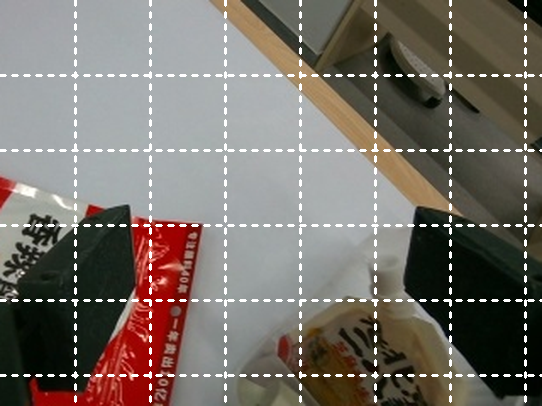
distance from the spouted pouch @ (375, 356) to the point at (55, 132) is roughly 323 mm
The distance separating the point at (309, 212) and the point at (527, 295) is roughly 333 mm.
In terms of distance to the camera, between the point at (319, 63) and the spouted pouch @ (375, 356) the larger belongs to the point at (319, 63).
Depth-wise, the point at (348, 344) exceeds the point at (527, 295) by 160 mm.
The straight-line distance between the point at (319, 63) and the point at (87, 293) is 1693 mm.
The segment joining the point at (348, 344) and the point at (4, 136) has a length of 327 mm.
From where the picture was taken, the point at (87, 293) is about 69 mm away.
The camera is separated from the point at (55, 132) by 327 mm.
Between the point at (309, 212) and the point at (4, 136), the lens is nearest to the point at (4, 136).
